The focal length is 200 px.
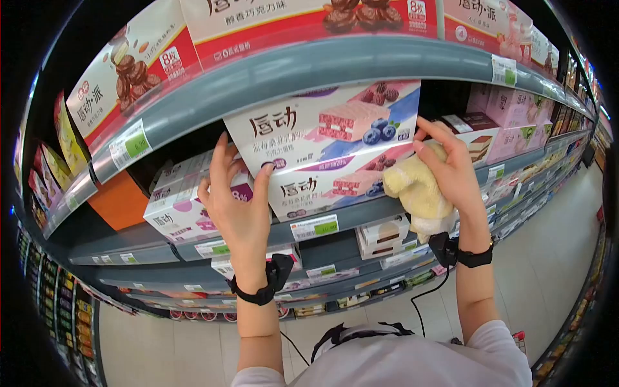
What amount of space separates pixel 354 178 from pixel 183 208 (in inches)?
10.54

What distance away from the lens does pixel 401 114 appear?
221 millimetres

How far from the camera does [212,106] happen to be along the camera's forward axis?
15.3 cm

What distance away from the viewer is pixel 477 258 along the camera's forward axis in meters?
0.207

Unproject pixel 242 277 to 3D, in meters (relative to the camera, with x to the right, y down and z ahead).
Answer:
(-0.095, 0.108, 0.226)

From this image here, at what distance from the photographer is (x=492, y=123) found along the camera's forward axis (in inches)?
10.70

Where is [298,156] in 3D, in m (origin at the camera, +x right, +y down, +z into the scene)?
(-0.023, -0.046, 0.244)

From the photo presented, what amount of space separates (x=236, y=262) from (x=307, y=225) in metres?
0.147

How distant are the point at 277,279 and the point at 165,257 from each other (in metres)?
0.291

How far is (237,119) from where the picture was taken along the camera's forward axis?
18.7 centimetres

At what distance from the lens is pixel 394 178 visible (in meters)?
0.230

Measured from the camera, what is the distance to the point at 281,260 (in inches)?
11.57

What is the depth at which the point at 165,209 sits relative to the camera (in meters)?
0.256

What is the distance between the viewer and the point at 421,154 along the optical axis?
0.746ft

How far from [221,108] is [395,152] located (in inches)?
9.01

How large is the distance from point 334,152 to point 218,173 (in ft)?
0.472

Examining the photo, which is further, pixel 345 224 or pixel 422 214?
pixel 345 224

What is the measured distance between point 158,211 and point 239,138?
0.685 ft

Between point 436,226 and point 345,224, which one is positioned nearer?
point 436,226

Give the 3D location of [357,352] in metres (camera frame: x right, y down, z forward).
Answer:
(0.063, 0.243, 0.227)
